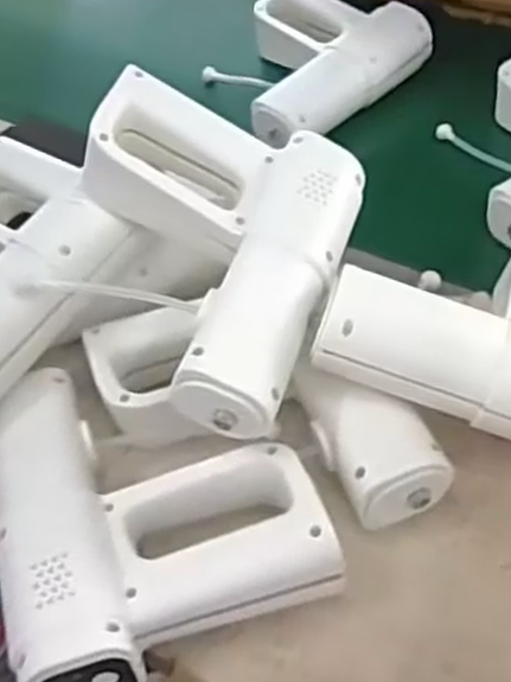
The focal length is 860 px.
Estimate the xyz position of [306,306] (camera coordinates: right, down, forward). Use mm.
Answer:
(31, -21, 523)

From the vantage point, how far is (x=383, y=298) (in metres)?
0.505

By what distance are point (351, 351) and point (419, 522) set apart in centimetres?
12.2

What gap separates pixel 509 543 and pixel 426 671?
9.2cm

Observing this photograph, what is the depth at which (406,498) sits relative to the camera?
1.690 feet

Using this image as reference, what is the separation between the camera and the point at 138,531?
523 millimetres

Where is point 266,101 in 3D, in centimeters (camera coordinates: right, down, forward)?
(1.0, -22.0, 78.0)

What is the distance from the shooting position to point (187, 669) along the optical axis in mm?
490

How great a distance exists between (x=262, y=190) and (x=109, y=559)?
0.243 meters

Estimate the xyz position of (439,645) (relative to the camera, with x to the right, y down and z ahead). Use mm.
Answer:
(103, 170, 492)

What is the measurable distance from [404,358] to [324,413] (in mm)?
67

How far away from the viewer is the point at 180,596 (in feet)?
1.570

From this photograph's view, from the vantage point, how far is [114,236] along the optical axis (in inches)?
22.86

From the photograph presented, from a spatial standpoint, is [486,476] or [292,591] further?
[486,476]

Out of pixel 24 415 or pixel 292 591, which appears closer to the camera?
pixel 292 591

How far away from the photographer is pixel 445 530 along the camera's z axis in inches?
20.96

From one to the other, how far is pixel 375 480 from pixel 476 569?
0.269 feet

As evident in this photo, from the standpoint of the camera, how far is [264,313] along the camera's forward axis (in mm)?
504

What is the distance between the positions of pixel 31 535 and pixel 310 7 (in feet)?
2.106

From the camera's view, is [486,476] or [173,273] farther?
[173,273]

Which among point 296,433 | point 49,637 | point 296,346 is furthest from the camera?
point 296,433

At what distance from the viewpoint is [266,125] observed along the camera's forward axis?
2.584ft

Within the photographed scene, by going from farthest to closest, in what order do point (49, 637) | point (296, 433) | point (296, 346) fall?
point (296, 433)
point (296, 346)
point (49, 637)
